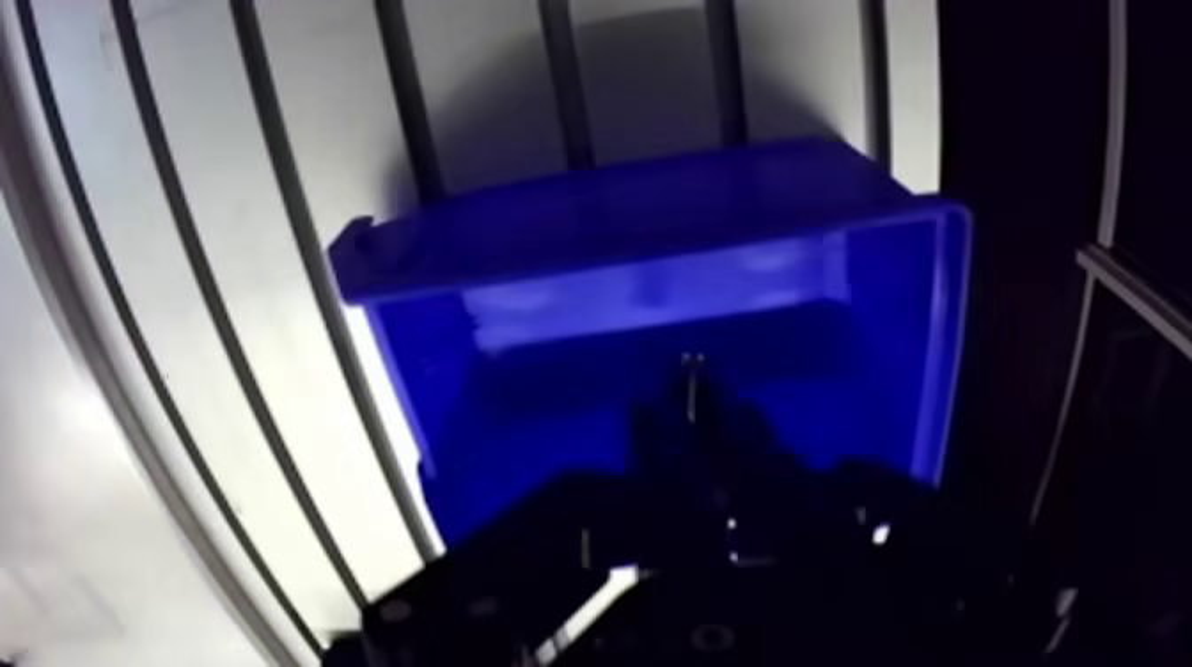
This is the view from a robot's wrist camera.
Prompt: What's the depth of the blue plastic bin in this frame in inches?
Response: Relative to the camera, the blue plastic bin sits at a depth of 9.5 inches.

